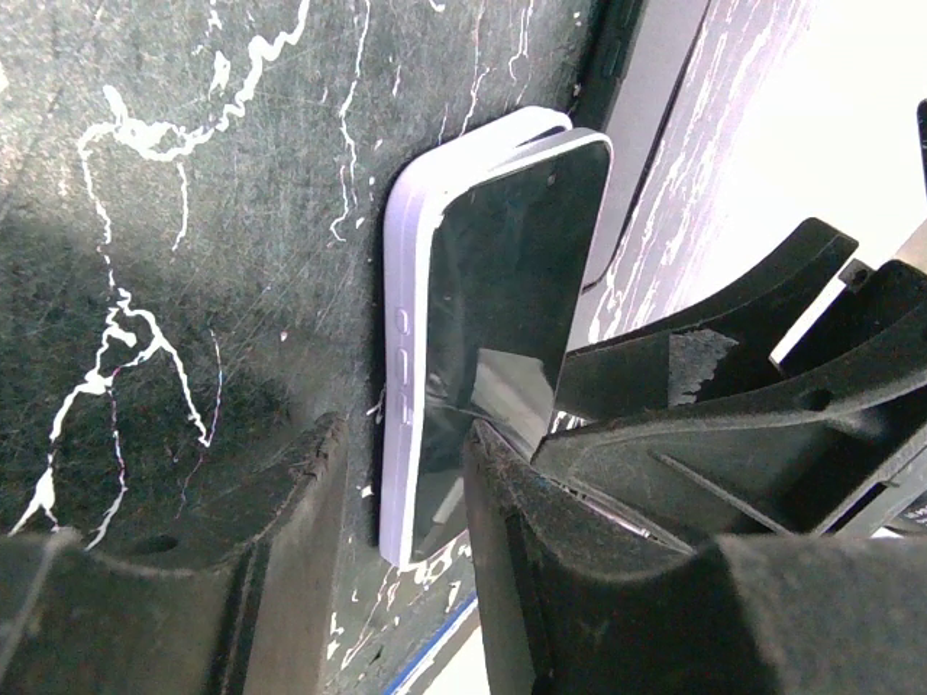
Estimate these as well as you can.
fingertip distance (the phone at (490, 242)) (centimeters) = 5
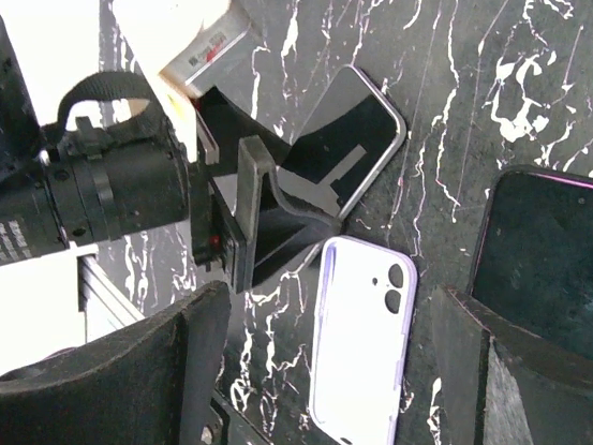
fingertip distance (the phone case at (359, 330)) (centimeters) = 19
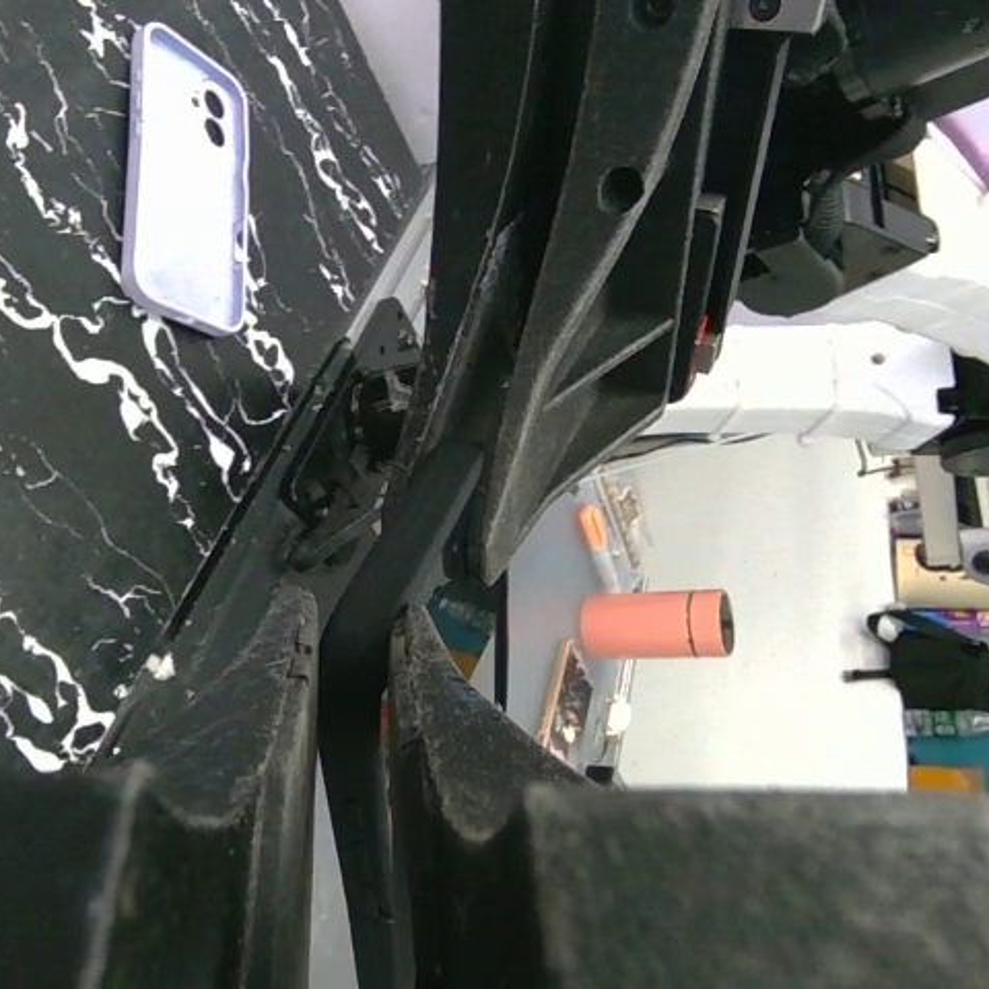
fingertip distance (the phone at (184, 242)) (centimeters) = 35
